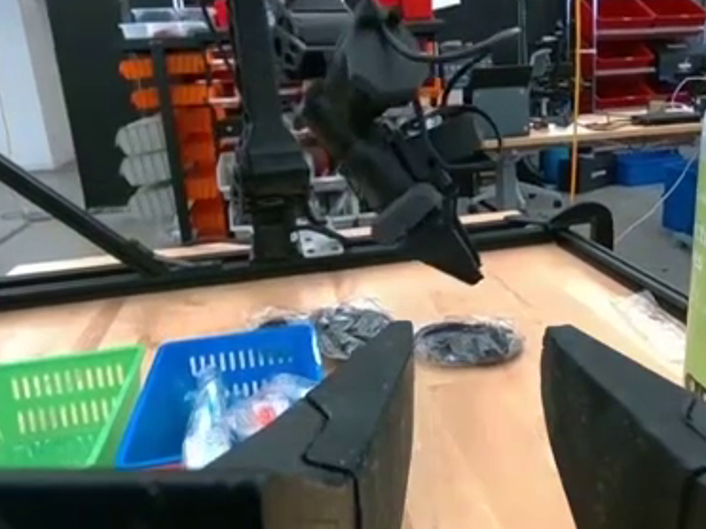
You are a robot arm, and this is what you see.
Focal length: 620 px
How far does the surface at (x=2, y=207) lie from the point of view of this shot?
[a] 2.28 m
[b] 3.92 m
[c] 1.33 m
b
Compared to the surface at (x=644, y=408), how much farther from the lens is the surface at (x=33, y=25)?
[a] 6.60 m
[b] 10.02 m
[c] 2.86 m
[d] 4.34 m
d
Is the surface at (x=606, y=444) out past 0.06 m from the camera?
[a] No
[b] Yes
b
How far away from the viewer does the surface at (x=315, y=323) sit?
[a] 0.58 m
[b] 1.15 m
a
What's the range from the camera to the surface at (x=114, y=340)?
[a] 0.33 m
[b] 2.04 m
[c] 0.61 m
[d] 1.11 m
c
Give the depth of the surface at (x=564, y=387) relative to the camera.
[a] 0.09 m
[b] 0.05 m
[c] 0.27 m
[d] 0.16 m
a
